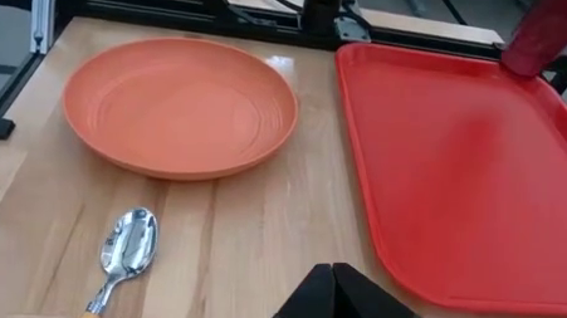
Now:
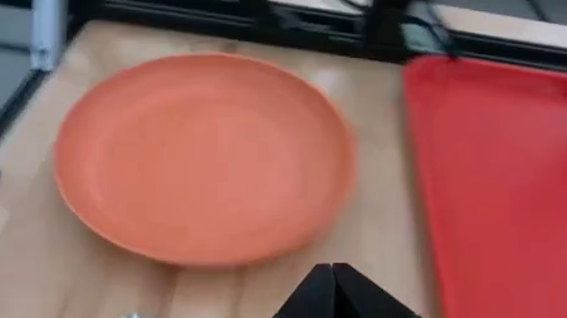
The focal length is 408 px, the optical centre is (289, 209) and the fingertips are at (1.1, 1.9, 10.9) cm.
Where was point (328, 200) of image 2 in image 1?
[278, 137]
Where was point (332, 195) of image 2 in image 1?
[281, 133]
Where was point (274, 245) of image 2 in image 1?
[239, 164]
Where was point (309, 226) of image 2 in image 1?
[265, 153]
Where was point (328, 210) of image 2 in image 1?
[279, 144]
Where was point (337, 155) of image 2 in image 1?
[284, 108]
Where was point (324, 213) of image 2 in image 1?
[276, 145]
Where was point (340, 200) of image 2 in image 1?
[287, 135]
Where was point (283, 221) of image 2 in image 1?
[245, 152]
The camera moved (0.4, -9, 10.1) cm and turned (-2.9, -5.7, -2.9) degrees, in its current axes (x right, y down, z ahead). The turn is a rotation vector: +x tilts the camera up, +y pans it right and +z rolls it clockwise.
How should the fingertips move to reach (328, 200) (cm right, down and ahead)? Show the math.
In image 1: (278, 137)
Lens distortion: small
With the camera's turn undone = (278, 137) rotated by (2.9, 5.7, 2.9) degrees = (323, 116)
Disparity in y = 116 - 200 = -84 px
Pixels from centre = 116 - 209 = -93 px
Depth = (focal length × move down - pixels from centre × move ahead) / disparity = (408 × (-9) - (-93) × 10.1) / (-84) = (-3672 - (-939.3)) / (-84) = -2732.7 / (-84) = 32.5 cm
Right of the camera = (x - centre x) × depth / focal length = (328 - 289) × 32.5 / 408 = 3.1 cm
Down from the camera = (y - centre y) × depth / focal length = (200 - 209) × 32.5 / 408 = -0.7 cm
Offset = (right, down, depth) - fingertips = (3.1, -0.7, 32.5) - (1.1, 1.9, 10.9) = (2.0, -2.6, 21.6) cm
Would the fingertips close on that exact spot? no
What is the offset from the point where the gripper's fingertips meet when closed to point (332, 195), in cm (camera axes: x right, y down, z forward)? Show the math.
In image 1: (281, 133)
Lens distortion: small
With the camera's turn undone = (281, 133) rotated by (2.9, 5.7, 2.9) degrees = (326, 112)
Disparity in y = 112 - 195 = -83 px
Pixels from centre = 112 - 209 = -97 px
Depth = (focal length × move down - pixels from centre × move ahead) / disparity = (408 × (-9) - (-97) × 10.1) / (-83) = (-3672 - (-979.7)) / (-83) = -2692.3 / (-83) = 32.4 cm
Right of the camera = (x - centre x) × depth / focal length = (332 - 289) × 32.4 / 408 = 3.4 cm
Down from the camera = (y - centre y) × depth / focal length = (195 - 209) × 32.4 / 408 = -1.1 cm
Offset = (right, down, depth) - fingertips = (3.4, -1.1, 32.4) - (1.1, 1.9, 10.9) = (2.3, -3.0, 21.5) cm
Would the fingertips close on that exact spot? no
